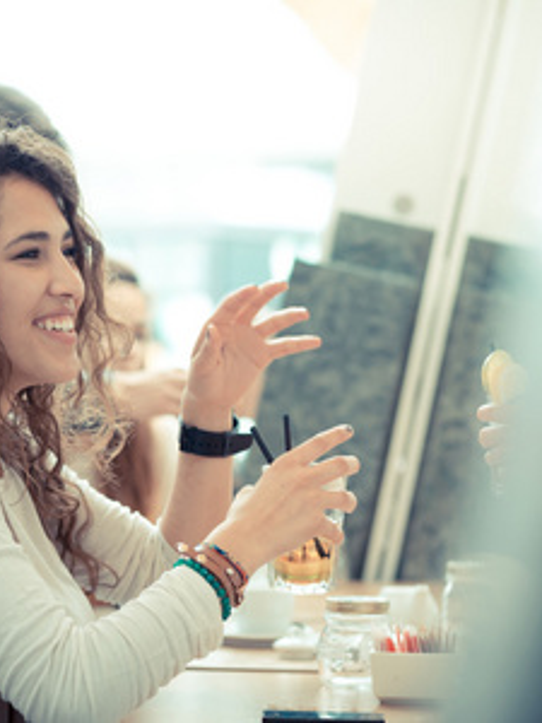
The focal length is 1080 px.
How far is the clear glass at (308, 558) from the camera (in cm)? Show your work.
Endpoints: (346, 482), (271, 582)
Real size ≈ 17.9 cm
Size in pixels = √((346 − 271)² + (582 − 482)²) = 125 px
Depth = focal length × real size ÷ size in pixels = 1080 × 17.9 ÷ 125 = 154.7 cm
